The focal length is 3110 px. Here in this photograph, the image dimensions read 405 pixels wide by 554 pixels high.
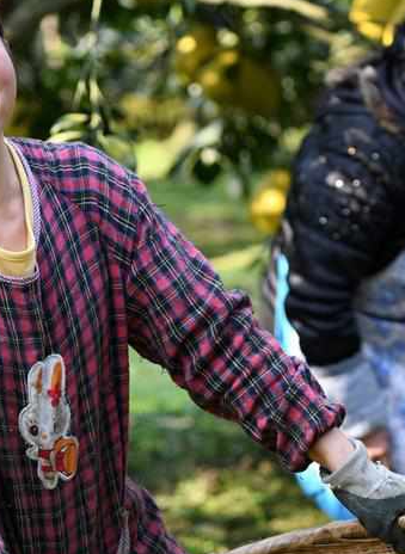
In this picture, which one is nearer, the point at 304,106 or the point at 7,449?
the point at 7,449

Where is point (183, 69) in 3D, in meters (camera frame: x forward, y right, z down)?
(8.26, -0.05, -0.55)

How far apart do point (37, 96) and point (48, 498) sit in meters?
4.32

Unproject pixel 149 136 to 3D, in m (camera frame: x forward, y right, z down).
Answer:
(16.30, -0.28, -0.74)

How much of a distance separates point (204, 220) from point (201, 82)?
36.0 ft

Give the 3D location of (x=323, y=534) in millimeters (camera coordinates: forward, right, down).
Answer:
(3803, 148, 315)

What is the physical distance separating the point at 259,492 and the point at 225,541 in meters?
1.01

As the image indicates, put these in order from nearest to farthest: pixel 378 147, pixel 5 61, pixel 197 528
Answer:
pixel 5 61
pixel 378 147
pixel 197 528

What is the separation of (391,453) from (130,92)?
9.05 meters

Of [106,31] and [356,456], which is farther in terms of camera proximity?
[106,31]

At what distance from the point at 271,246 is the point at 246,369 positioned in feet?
8.70

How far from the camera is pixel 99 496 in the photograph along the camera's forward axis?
12.6 feet

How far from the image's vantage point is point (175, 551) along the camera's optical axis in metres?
4.17

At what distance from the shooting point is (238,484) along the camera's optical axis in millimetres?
9542

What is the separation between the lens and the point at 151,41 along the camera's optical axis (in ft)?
36.8

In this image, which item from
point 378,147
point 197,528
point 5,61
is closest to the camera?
point 5,61

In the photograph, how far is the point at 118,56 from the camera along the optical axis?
31.7ft

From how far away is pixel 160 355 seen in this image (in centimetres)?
384

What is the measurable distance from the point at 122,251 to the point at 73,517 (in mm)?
332

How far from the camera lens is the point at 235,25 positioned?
8004 millimetres

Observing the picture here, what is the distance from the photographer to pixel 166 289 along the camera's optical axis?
3764mm

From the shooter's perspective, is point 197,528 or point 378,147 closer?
point 378,147

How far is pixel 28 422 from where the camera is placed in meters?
3.58
